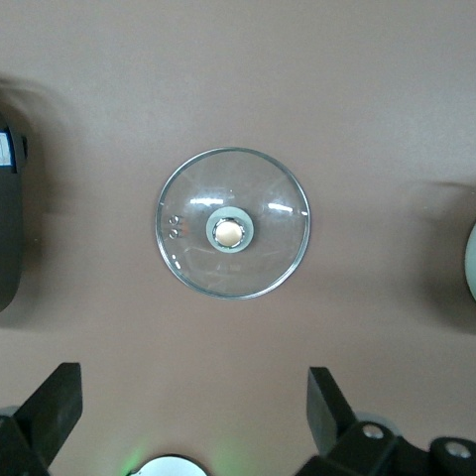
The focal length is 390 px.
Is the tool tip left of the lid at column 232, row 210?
Yes

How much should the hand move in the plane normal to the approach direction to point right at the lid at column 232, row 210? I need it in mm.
Right: 29 mm and up: 73 mm

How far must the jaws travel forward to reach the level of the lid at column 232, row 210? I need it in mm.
Around 413 mm

